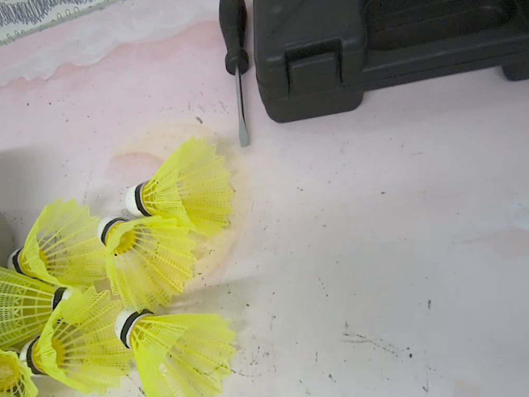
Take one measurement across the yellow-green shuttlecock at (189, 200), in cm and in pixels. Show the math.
Real size: about 5.8 cm
Opposite edges: (161, 166), (216, 233)
Size in the image = sqrt((216 - 161)^2 + (233 - 166)^2) = 87 px
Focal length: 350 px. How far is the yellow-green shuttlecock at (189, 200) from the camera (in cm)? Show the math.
Distance = focal length * real size / size in the image = 350 * 5.8 / 87 = 23.3 cm
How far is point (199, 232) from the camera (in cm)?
24.5
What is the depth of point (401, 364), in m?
0.201
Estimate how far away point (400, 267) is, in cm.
21.9
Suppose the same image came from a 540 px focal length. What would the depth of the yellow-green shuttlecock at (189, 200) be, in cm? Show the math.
Distance = focal length * real size / size in the image = 540 * 5.8 / 87 = 36.0 cm
